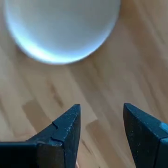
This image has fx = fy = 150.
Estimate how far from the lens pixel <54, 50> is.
Approximately 11.6 inches
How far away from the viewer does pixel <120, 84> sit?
Approximately 11.5 inches
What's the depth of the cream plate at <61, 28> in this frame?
Approximately 11.5 inches
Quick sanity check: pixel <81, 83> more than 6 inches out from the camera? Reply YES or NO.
YES
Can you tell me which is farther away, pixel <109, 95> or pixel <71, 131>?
Pixel <109, 95>
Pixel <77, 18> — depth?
Approximately 11.3 inches
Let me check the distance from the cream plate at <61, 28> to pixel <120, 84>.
Approximately 6.2 inches
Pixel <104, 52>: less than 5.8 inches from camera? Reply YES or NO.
NO
